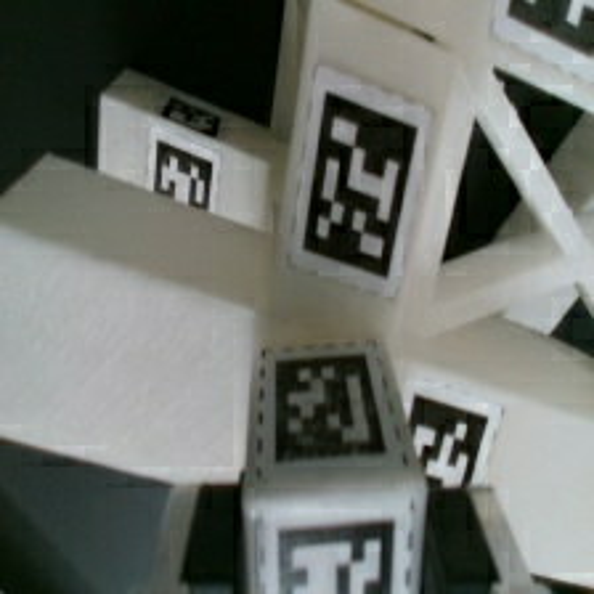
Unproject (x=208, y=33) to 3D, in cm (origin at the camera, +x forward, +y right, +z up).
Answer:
(17.4, -3.9, 6.0)

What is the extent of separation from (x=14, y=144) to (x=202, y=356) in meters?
0.128

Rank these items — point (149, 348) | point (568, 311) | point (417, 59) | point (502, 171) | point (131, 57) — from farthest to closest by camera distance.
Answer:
point (568, 311)
point (502, 171)
point (131, 57)
point (149, 348)
point (417, 59)

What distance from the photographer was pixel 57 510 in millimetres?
223

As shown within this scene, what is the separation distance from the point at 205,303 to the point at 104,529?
0.541ft

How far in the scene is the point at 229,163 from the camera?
135 millimetres

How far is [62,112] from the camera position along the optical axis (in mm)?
177

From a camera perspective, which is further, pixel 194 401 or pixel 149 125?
pixel 149 125

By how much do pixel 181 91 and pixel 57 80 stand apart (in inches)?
1.98

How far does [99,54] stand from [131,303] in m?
0.097

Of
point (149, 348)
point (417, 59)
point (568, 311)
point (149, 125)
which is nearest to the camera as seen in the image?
point (417, 59)

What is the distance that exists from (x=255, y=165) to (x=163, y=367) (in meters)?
0.049

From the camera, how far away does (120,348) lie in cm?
10.4

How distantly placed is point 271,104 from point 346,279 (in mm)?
103

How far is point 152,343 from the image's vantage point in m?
0.107

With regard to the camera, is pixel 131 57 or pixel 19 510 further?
pixel 19 510

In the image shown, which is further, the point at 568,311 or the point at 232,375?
the point at 568,311

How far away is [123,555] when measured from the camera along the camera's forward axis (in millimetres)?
234

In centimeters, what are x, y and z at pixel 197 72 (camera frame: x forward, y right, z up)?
(17.7, -4.4, 5.2)

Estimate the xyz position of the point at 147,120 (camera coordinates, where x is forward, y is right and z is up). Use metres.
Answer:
(0.140, -0.051, 0.032)

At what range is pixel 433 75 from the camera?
87 mm

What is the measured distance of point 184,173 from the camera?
13.6 centimetres

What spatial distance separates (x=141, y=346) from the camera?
107mm
